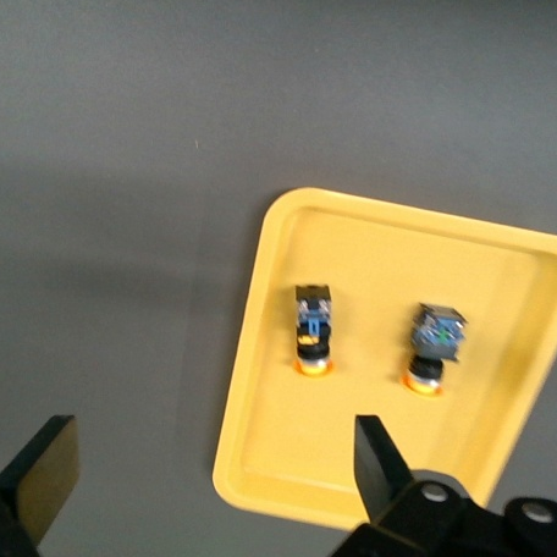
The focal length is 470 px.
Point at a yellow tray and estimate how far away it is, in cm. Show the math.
Position in the image: (387, 258)
Edge pixels: (239, 340), (534, 399)
Size in the image = sqrt((534 - 239)^2 + (399 - 340)^2) = 301 px
Actual size: about 26.4 cm
Distance = focal length * actual size / size in the image = 470 * 26.4 / 301 = 41.2 cm
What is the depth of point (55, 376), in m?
0.480
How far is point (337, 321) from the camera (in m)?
0.432
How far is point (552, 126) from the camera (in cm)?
36.5
